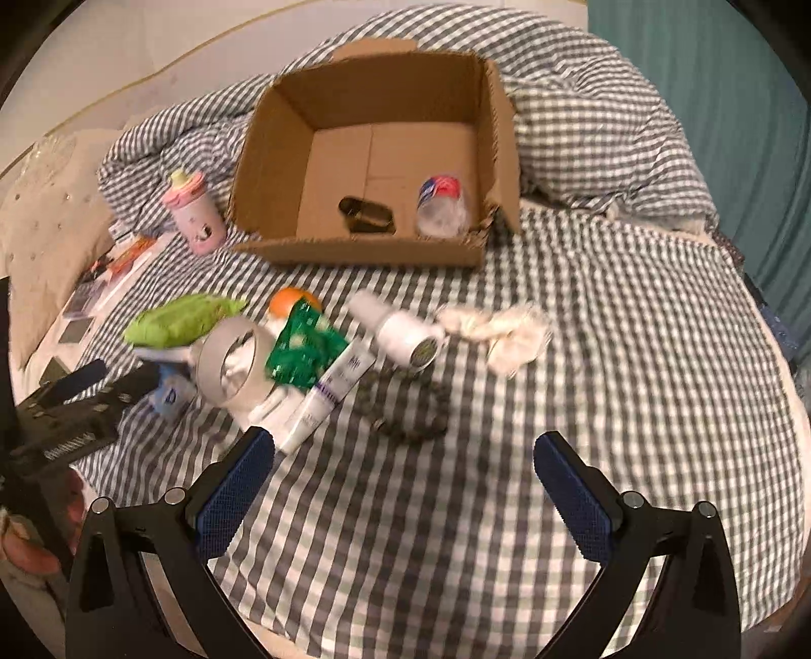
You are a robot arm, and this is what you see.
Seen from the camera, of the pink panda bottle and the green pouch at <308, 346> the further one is the pink panda bottle.
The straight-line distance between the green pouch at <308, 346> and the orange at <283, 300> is 7.1 centimetres.
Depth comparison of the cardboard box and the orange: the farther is the cardboard box.
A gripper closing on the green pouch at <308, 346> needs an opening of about 5.0 centimetres.
